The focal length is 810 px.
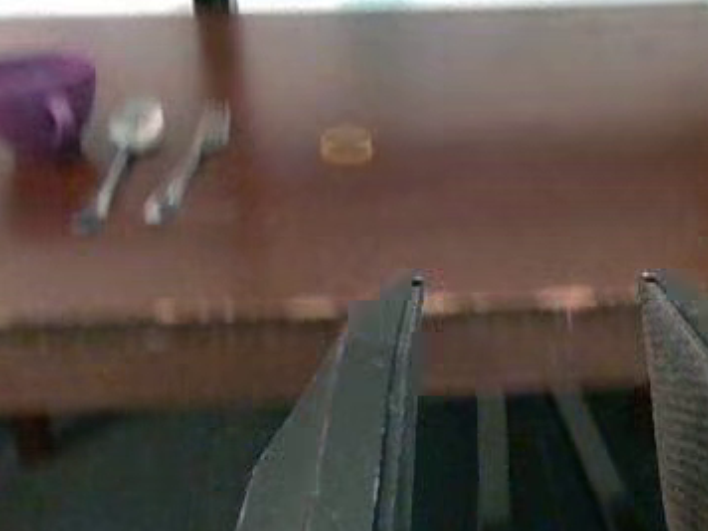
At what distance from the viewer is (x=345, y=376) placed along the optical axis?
0.279ft

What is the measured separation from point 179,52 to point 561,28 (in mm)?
421

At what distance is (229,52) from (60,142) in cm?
30.6

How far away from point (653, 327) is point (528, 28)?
0.85m

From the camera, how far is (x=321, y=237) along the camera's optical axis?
52.1 centimetres

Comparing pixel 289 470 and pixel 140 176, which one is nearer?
pixel 289 470

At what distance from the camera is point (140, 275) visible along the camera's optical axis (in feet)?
1.64

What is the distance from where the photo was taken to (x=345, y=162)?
61.3 cm

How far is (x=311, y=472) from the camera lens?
2.94 inches

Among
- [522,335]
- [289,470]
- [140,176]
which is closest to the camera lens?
[289,470]

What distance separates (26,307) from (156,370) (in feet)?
0.26

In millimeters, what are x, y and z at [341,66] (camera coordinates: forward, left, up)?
(819, 13, 203)

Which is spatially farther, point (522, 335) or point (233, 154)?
point (233, 154)

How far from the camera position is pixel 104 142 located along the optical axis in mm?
663

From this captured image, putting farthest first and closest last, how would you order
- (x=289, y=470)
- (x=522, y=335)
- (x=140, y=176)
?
(x=140, y=176) → (x=522, y=335) → (x=289, y=470)

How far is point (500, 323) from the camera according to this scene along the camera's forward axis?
46.2 centimetres

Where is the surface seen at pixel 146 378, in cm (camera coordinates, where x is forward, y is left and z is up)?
(49.0, 11.8, -6.4)

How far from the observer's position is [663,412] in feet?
0.33

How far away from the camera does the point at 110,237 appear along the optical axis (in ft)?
1.77

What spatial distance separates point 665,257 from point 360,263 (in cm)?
18.5

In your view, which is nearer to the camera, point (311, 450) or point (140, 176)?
point (311, 450)

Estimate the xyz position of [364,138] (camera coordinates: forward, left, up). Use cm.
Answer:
(64.7, -0.9, 10.3)

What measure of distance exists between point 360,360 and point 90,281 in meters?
0.44
